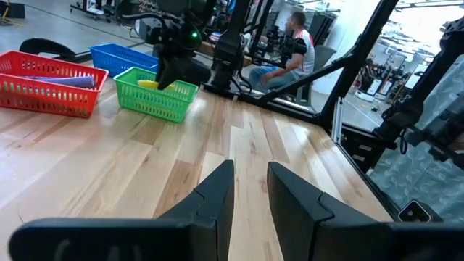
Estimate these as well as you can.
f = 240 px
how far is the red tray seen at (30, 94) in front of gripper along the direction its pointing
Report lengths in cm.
25.0cm.
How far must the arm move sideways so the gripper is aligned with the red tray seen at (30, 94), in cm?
31.7cm to the left.
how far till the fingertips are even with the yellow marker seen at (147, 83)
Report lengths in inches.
15.4in.
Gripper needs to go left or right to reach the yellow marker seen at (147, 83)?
Left.
